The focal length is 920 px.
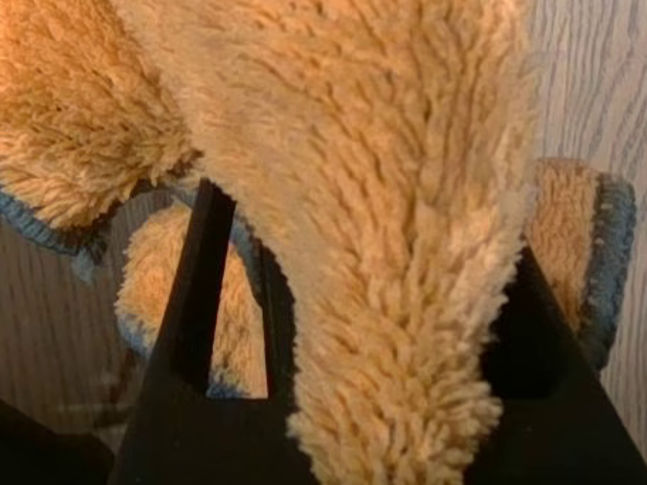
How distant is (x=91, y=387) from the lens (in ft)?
1.822

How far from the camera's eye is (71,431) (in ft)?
1.889

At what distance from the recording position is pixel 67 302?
526 mm

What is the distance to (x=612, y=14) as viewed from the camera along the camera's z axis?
0.438 metres
